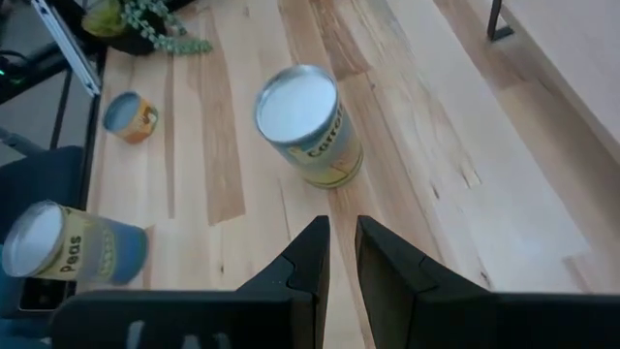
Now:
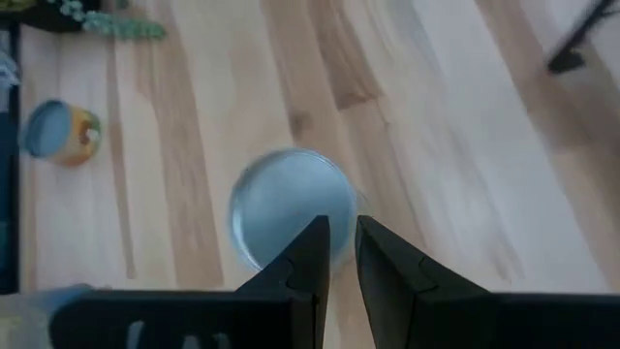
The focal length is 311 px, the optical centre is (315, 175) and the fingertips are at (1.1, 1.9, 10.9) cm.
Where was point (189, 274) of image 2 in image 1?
[218, 207]
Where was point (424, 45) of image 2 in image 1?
[398, 30]
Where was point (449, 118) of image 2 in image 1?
[420, 77]
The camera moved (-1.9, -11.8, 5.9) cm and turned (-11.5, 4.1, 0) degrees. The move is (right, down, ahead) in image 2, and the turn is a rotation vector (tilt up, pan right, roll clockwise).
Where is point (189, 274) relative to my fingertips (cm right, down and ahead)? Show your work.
In image 1: (218, 207)
Lens distortion: small
Without the rotation = (218, 207) rotated by (11.5, -4.1, 0) degrees = (193, 144)
Disparity in y = 144 - 274 = -130 px
Pixels from centre = 144 - 175 = -31 px
Depth = (focal length · move down - pixels from centre · move ahead) / disparity = (311 · (-11.8) - (-31) · 5.9) / (-130) = (-3669.8 - (-182.9)) / (-130) = -3486.9 / (-130) = 26.8 cm
Right of the camera ≈ -11.0 cm
Down from the camera ≈ 8.6 cm
Offset = (right, down, depth) - fingertips = (-11.0, 8.6, 26.8) - (1.1, 1.9, 10.9) = (-12.1, 6.7, 15.9) cm
Between the fingers? no
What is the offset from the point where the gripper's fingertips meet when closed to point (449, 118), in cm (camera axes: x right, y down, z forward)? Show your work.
In image 1: (420, 77)
Lens distortion: small
Without the rotation = (420, 77) rotated by (11.5, -4.1, 0) degrees = (404, 6)
Disparity in y = 6 - 118 = -112 px
Pixels from centre = 6 - 175 = -169 px
Depth = (focal length · move down - pixels from centre · move ahead) / disparity = (311 · (-11.8) - (-169) · 5.9) / (-112) = (-3669.8 - (-997.1)) / (-112) = -2672.7 / (-112) = 23.9 cm
Right of the camera = (x - centre x) · depth / focal length = (449 - 315) · 23.9 / 311 = 10.3 cm
Down from the camera = (y - centre y) · depth / focal length = (118 - 175) · 23.9 / 311 = -4.4 cm
Offset = (right, down, depth) - fingertips = (10.3, -4.4, 23.9) - (1.1, 1.9, 10.9) = (9.2, -6.3, 13.0) cm
Between the fingers? no
